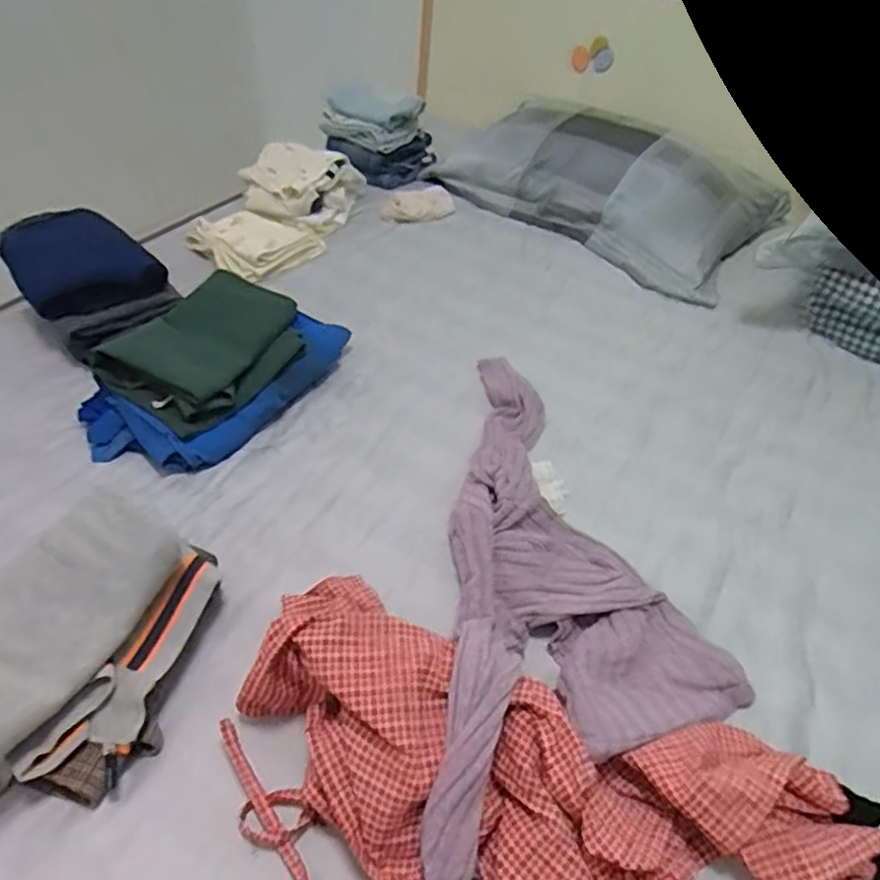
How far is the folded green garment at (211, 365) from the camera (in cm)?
97.9
